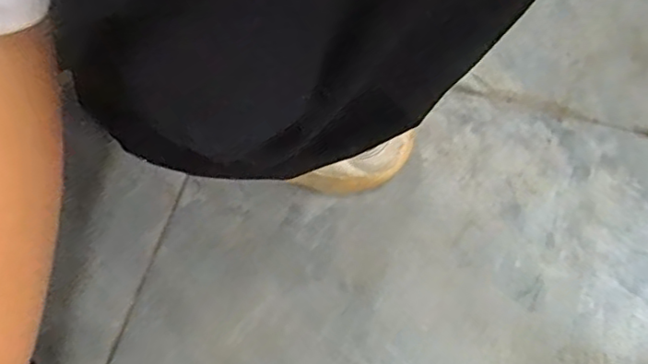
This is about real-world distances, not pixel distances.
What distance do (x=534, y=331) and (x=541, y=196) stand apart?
4.12 inches

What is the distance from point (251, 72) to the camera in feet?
0.891

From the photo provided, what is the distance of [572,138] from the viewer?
478mm

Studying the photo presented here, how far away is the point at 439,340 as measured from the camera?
0.426m

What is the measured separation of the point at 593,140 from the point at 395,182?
163mm

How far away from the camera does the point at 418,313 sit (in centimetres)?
43.5

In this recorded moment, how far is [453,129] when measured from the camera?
1.584 feet

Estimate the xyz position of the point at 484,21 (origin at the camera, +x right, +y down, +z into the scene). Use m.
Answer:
(0.043, -0.043, 0.165)

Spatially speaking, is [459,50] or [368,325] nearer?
[459,50]

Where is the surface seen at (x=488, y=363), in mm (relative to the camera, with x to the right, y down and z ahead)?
(113, 125, 414)

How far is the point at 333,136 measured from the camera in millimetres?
260

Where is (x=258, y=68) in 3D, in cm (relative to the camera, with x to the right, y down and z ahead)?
(-2.7, -4.8, 26.7)

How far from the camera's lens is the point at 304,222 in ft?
1.531

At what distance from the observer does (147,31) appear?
29.7cm

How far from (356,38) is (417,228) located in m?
0.263

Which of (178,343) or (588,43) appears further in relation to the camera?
(588,43)

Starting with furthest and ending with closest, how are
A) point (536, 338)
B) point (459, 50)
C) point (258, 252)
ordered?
point (258, 252), point (536, 338), point (459, 50)

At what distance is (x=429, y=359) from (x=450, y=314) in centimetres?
3.5

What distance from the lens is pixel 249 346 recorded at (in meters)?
0.438

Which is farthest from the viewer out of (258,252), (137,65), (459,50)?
(258,252)

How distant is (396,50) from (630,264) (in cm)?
32.8

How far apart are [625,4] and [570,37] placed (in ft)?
0.215

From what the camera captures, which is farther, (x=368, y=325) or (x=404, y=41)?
(x=368, y=325)
